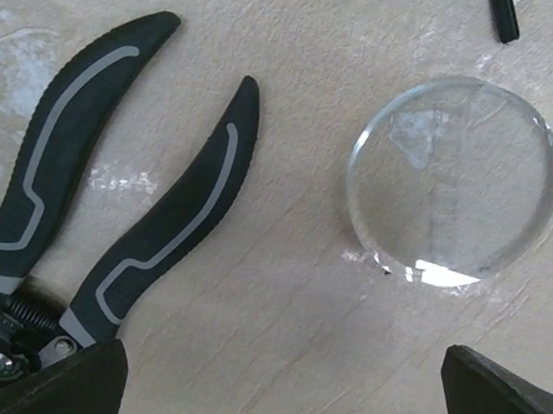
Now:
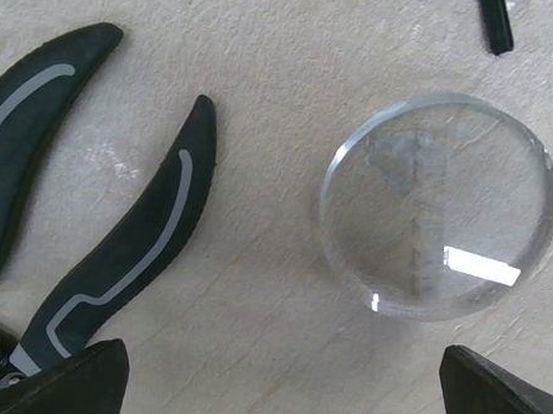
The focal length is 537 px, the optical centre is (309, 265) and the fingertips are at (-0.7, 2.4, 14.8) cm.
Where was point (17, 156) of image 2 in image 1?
[82, 129]
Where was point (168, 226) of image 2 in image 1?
[212, 194]
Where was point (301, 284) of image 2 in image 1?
[328, 254]
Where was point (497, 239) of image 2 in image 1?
[504, 210]
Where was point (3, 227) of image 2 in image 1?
[62, 196]
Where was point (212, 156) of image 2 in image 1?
[255, 131]
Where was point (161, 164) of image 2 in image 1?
[208, 138]
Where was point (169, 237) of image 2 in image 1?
[213, 204]
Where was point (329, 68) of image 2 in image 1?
[358, 55]
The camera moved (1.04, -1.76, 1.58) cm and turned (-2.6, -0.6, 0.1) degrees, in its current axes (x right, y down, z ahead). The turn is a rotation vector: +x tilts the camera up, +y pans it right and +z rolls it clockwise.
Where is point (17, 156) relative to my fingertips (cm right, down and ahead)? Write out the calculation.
Match in image 1: (82, 129)
Lens distortion: small
Corrected for the turn = (82, 129) rotated by (2.6, 0.6, -0.1) degrees = (86, 104)
Shift in x = 86 - 17 = 69 px
Pixels from centre = 86 - 309 = -223 px
Depth = (focal length × move right - pixels from centre × move ahead) / shift = (537 × 1.04 - (-223) × 1.58) / 69 = (558.48 - (-352.34)) / 69 = 910.82 / 69 = 13.2 cm
Right of the camera = (x - centre x) × depth / focal length = (17 - 309) × 13.2 / 537 = -7.2 cm
Down from the camera = (y - centre y) × depth / focal length = (156 - 265) × 13.2 / 537 = -2.7 cm
Offset = (right, down, depth) - fingertips = (-7.2, -2.7, 13.2) - (-0.7, 2.4, 14.8) = (-6.5, -5.1, -1.6) cm
Between the fingers? no
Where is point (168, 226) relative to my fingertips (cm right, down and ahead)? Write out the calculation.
Match in image 1: (212, 194)
Lens distortion: small
Corrected for the turn = (212, 194) rotated by (2.6, 0.6, -0.1) degrees = (217, 169)
Shift in y = 169 - 226 = -57 px
Pixels from centre = 169 - 265 = -96 px
Depth = (focal length × move down - pixels from centre × move ahead) / shift = (537 × (-1.76) - (-96) × 1.58) / (-57) = (-945.12 - (-151.68)) / (-57) = -793.44 / (-57) = 13.9 cm
Right of the camera = (x - centre x) × depth / focal length = (168 - 309) × 13.9 / 537 = -3.6 cm
Down from the camera = (y - centre y) × depth / focal length = (226 - 265) × 13.9 / 537 = -1.0 cm
Offset = (right, down, depth) - fingertips = (-3.6, -1.0, 13.9) - (-0.7, 2.4, 14.8) = (-2.9, -3.4, -0.9) cm
Between the fingers? no
